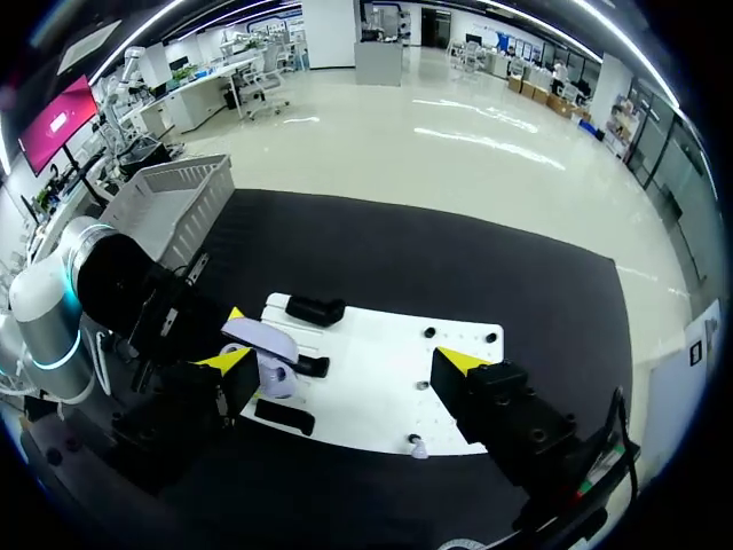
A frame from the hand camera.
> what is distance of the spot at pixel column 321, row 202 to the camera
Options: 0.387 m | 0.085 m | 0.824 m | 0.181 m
0.387 m
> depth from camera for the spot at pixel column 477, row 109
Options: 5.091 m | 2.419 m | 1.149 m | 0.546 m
2.419 m
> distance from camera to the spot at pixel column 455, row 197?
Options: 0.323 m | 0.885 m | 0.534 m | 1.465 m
1.465 m
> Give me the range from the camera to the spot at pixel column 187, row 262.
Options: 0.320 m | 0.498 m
0.320 m
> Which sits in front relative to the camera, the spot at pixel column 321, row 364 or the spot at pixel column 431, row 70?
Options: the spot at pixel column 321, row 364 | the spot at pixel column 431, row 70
the spot at pixel column 321, row 364
